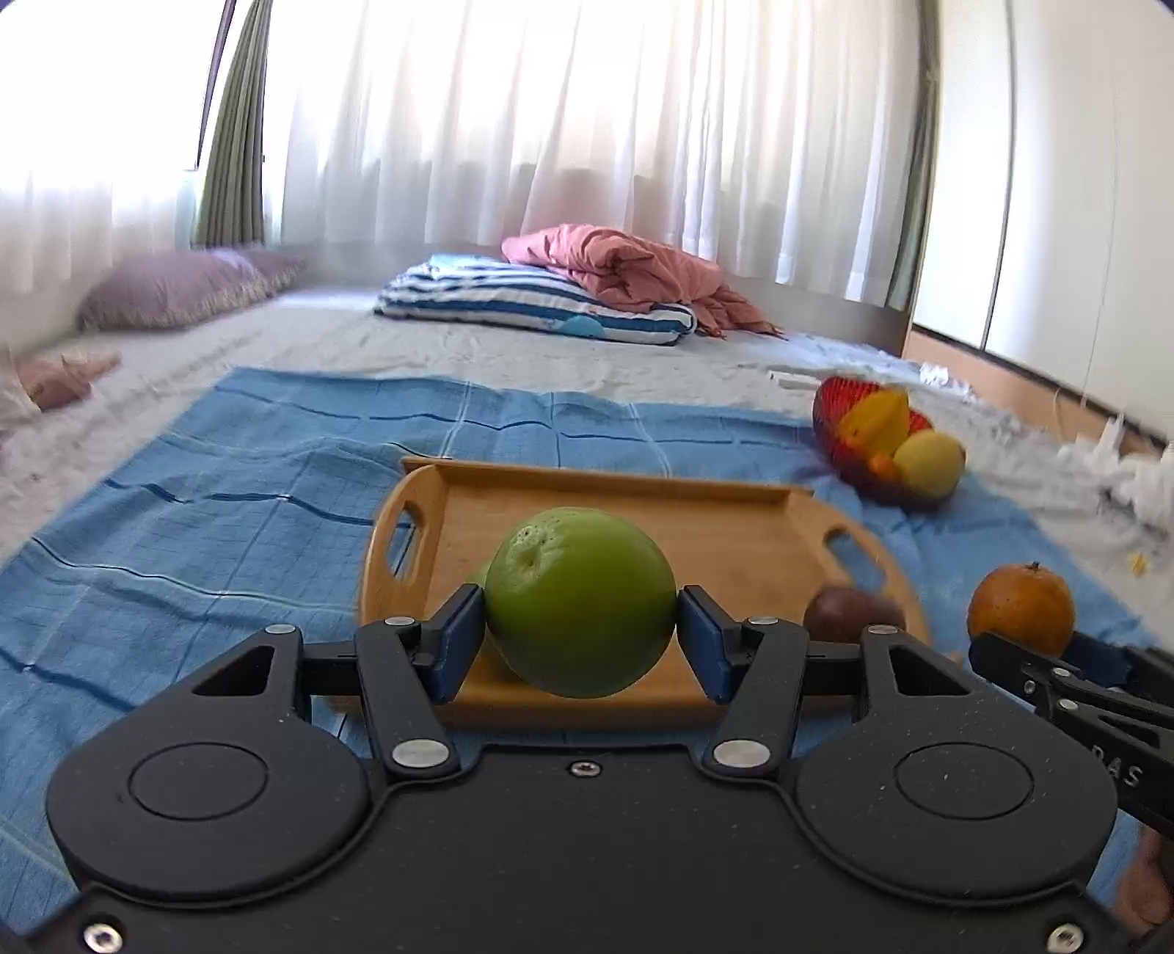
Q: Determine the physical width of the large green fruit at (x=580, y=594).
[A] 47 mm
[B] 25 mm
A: A
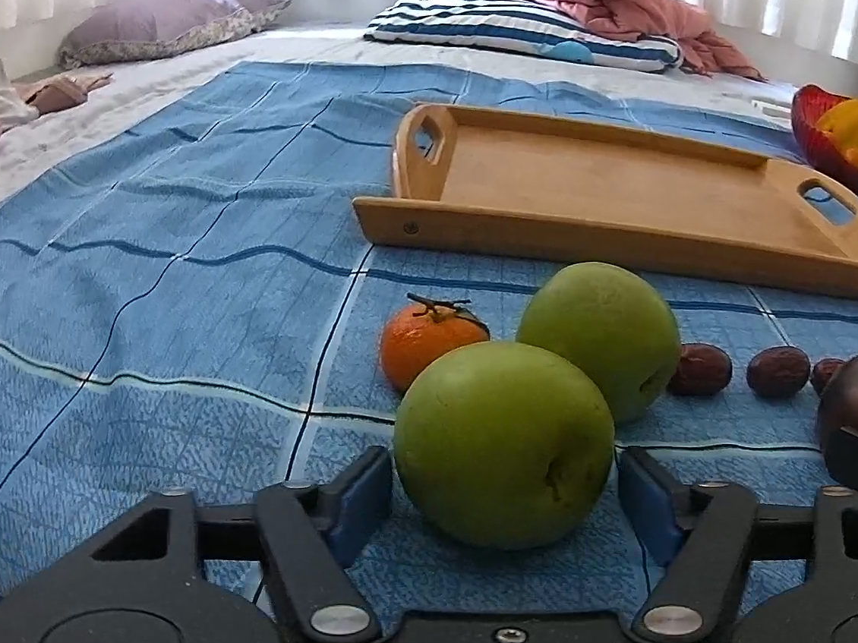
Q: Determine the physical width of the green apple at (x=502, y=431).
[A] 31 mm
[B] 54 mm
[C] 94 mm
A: B
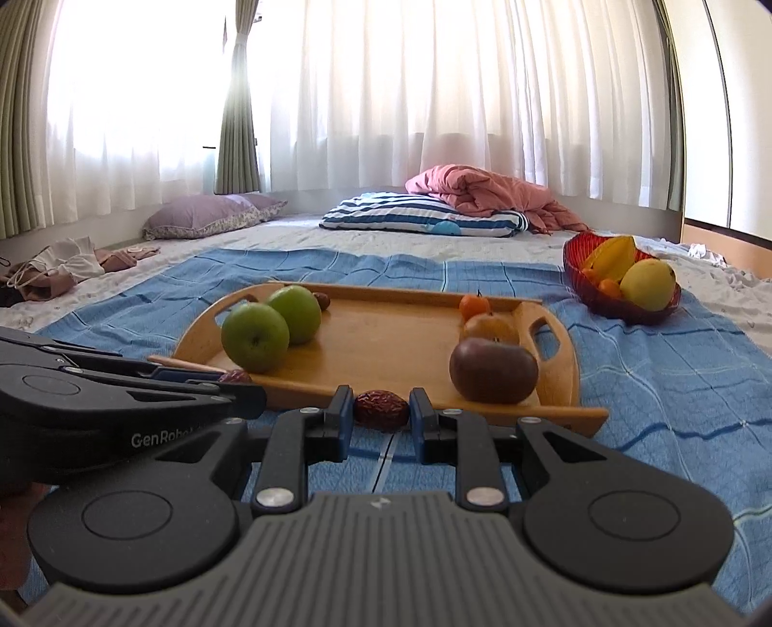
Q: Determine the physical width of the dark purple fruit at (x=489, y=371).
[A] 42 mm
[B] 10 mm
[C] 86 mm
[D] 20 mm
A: A
